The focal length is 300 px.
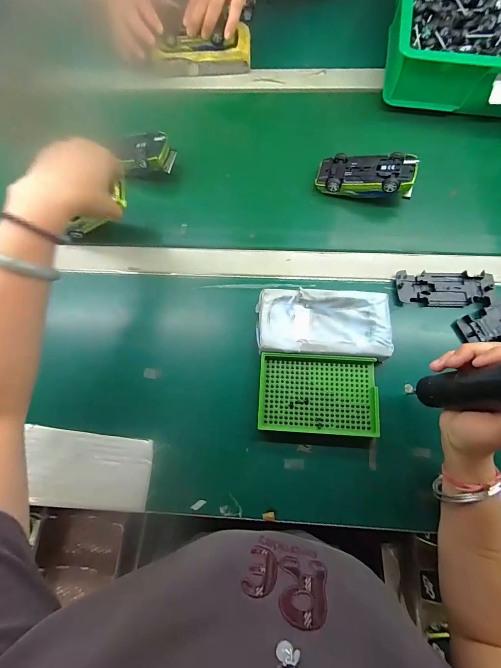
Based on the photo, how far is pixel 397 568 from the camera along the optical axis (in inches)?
20.60

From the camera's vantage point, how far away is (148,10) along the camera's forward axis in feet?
1.489

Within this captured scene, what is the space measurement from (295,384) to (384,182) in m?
0.297

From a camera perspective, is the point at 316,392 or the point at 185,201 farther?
the point at 185,201

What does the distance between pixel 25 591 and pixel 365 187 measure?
0.538m

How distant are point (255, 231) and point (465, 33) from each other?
1.409 ft

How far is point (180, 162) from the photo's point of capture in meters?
0.465

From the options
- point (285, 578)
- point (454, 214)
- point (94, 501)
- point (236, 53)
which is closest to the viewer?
point (285, 578)

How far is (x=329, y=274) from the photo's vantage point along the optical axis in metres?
0.419

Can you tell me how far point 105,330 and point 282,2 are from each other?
2.193 feet

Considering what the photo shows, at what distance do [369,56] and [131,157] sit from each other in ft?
1.422

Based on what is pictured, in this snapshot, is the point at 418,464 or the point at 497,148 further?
the point at 497,148

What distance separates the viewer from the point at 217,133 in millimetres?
474

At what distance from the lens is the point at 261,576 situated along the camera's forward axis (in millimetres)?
240

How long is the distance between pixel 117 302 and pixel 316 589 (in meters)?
0.408

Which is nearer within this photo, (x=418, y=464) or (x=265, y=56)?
(x=418, y=464)

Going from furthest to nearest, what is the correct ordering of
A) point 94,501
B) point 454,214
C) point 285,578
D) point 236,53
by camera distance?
point 236,53, point 454,214, point 94,501, point 285,578

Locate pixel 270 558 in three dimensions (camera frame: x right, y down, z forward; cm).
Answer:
(1.7, 18.6, 25.2)

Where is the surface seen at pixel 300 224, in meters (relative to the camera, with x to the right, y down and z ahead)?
(0.081, -0.177, 0.492)

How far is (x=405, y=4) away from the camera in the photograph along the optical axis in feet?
1.440

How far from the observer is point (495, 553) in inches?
11.16

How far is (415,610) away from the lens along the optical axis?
479mm

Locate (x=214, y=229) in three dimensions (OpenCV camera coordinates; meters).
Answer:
(-0.060, -0.172, 0.499)
